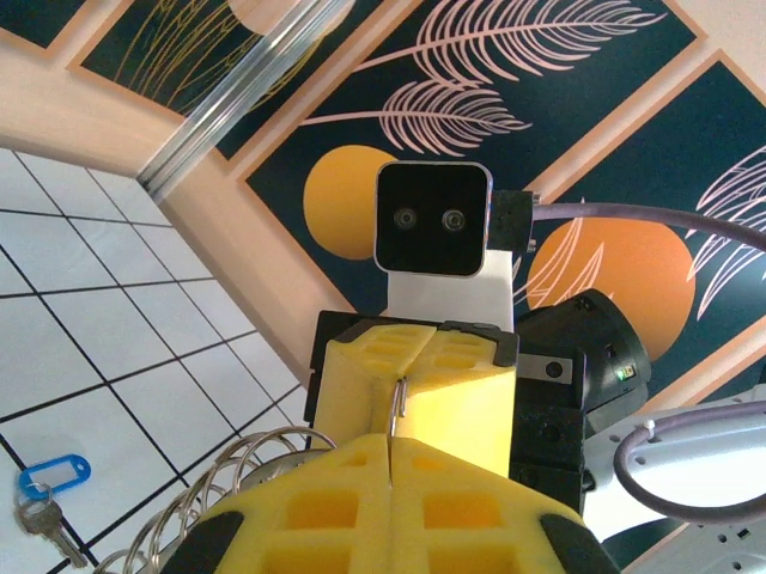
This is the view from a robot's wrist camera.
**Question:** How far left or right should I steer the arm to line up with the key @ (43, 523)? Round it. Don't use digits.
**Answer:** twenty-one centimetres to the left

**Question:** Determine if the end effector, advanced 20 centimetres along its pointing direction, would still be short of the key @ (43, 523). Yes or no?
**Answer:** no

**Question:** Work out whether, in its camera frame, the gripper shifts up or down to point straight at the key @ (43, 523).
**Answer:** down

